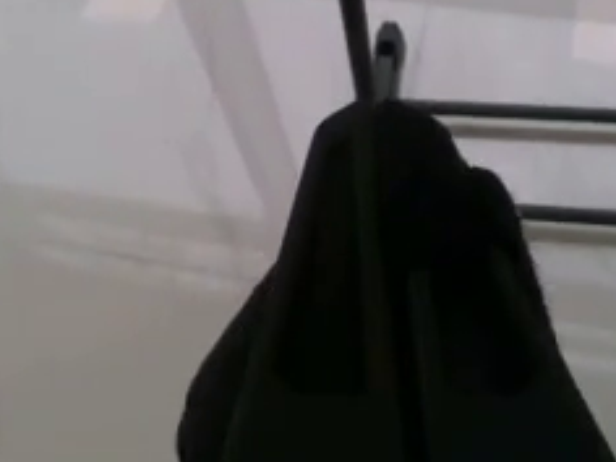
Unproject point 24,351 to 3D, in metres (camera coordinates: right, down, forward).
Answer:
(-0.320, 0.134, 0.973)

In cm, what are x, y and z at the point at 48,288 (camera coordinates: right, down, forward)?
(-30.3, 6.6, 99.9)

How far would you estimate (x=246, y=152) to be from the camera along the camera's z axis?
103.0cm

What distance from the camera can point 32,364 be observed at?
0.966 meters

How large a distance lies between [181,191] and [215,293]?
138mm

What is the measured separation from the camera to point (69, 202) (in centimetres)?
103.9

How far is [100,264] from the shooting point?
3.288ft

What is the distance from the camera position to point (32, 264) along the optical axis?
39.93 inches

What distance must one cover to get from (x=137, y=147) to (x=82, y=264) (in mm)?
161

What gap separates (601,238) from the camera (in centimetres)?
93.8

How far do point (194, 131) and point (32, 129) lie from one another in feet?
0.721

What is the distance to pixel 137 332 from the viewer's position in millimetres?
964

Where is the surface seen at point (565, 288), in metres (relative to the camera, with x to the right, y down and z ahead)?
(0.275, 0.060, 0.925)

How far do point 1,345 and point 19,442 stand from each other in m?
0.115

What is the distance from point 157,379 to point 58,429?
0.117 metres

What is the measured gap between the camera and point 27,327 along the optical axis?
38.73 inches

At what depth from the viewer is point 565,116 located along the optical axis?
3.259 feet
